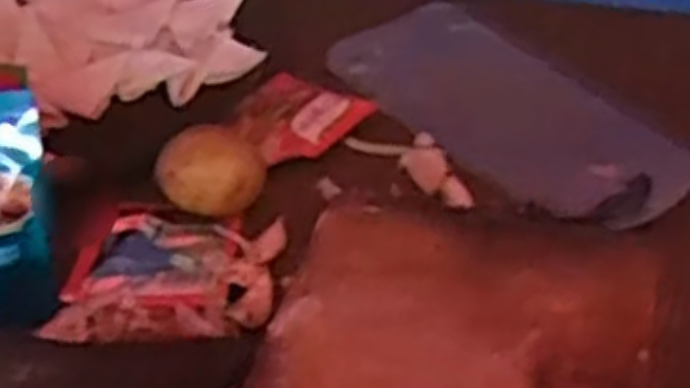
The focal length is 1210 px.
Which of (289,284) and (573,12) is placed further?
(573,12)

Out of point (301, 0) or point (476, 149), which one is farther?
point (301, 0)

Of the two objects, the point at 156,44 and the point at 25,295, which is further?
the point at 156,44

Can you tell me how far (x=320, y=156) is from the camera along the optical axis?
66.7cm

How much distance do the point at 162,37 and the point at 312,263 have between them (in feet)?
0.733

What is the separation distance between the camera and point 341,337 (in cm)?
54.6

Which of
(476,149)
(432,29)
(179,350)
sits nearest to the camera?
(179,350)

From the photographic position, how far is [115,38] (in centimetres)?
74.1

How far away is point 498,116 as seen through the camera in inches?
27.39

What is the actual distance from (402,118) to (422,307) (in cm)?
17.2

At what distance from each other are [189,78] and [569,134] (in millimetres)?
228

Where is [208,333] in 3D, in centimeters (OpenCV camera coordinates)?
(-6.2, 6.3, 56.0)

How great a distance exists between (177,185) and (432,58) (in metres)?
0.205

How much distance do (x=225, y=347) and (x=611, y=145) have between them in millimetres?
259

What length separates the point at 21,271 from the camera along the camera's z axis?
559 mm

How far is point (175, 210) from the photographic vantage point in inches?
24.88

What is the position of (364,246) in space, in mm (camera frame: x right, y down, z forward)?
(9, 25, 599)

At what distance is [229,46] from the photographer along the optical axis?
740mm

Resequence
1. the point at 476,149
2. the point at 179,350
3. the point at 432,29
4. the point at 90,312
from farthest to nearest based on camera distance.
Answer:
the point at 432,29 → the point at 476,149 → the point at 90,312 → the point at 179,350

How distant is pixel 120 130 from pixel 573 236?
270 mm

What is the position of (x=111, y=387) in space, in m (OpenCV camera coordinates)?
(-0.097, 0.079, 0.509)

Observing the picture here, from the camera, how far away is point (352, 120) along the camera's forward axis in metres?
0.691

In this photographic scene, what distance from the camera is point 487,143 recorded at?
26.61 inches
